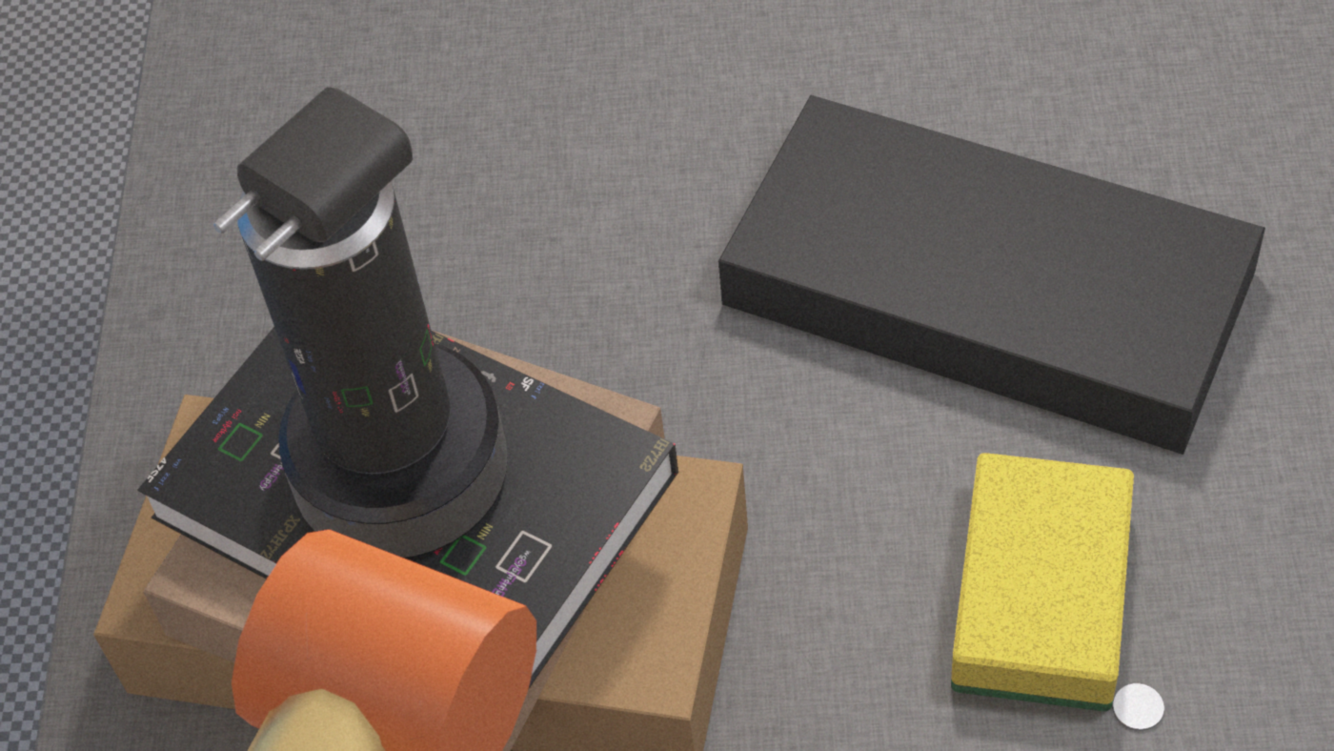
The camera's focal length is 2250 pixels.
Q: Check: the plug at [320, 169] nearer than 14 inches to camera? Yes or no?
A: No.
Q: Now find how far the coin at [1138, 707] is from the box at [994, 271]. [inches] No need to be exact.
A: 8 inches or so.
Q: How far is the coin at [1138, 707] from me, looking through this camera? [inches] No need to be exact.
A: About 37 inches.
